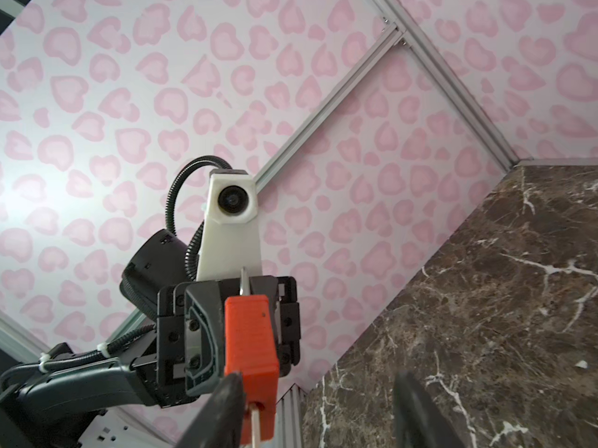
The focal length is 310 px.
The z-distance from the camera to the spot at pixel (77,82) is 26 inches.
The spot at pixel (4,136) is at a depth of 26 inches.
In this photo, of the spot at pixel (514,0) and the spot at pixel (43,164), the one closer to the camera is the spot at pixel (514,0).
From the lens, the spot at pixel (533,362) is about 15 inches away.
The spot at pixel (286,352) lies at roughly 9 inches from the camera.
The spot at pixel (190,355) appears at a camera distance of 8 inches.
